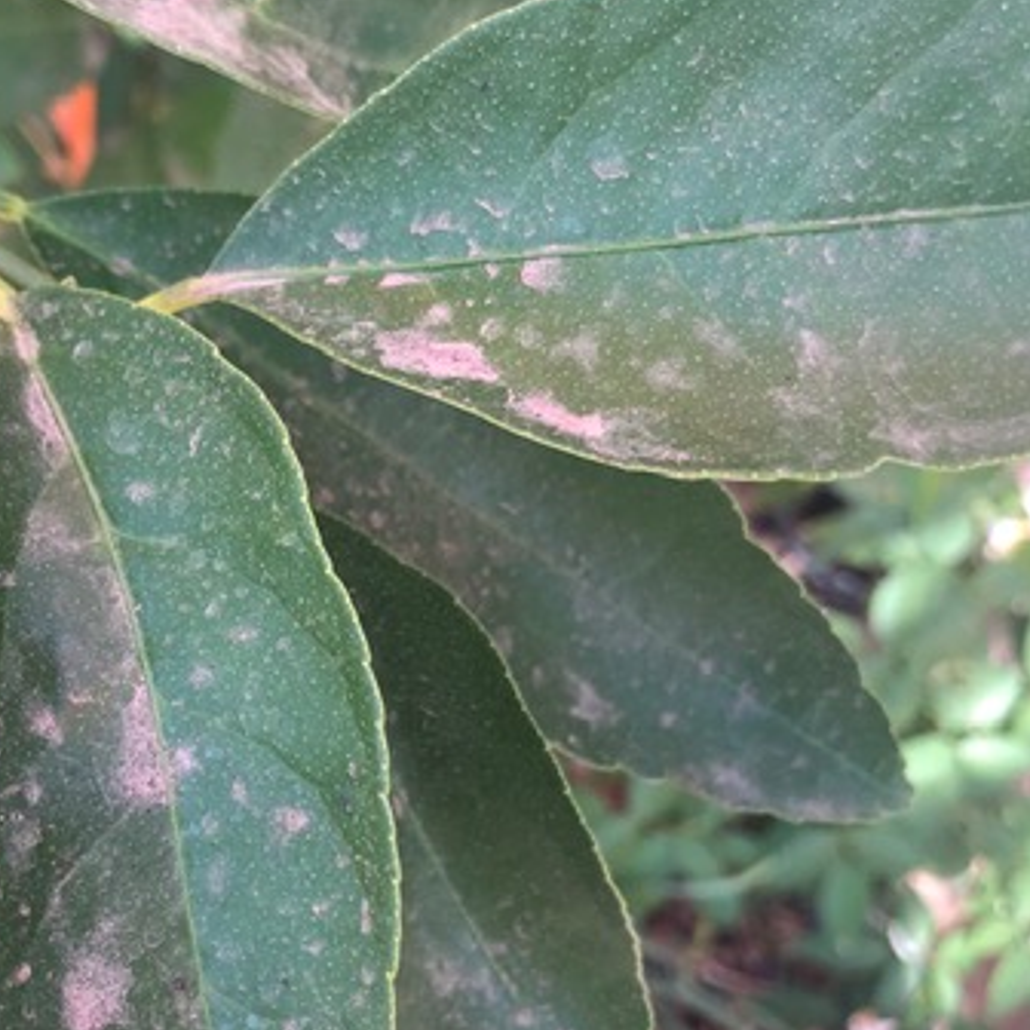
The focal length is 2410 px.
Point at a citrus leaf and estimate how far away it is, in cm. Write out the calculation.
Pixel: (550, 556)
Endpoints: (53, 200), (893, 807)
Size in the image = √((893 − 53)² + (807 − 200)²) = 1036 px
Real size ≈ 9.5 cm
Distance from the camera = focal length × real size ÷ size in the image = 2410 × 9.5 ÷ 1036 = 22.1 cm
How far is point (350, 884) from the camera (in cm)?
18.1
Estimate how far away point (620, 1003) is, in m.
0.22
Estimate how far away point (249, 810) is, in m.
0.18
